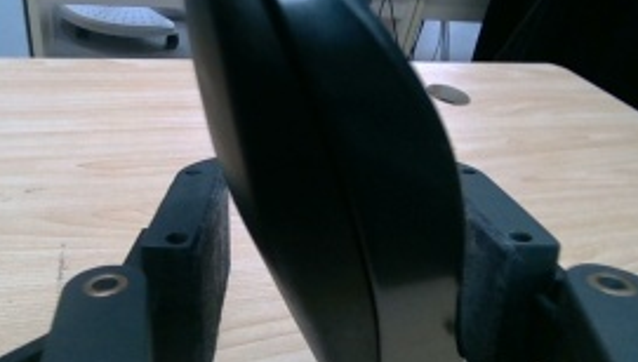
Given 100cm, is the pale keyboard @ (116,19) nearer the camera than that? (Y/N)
N.

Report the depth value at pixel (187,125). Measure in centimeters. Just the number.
42.7

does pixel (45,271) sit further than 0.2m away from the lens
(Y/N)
Y.

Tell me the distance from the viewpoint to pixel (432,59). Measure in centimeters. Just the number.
193.5

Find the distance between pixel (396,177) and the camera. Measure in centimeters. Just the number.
5.7

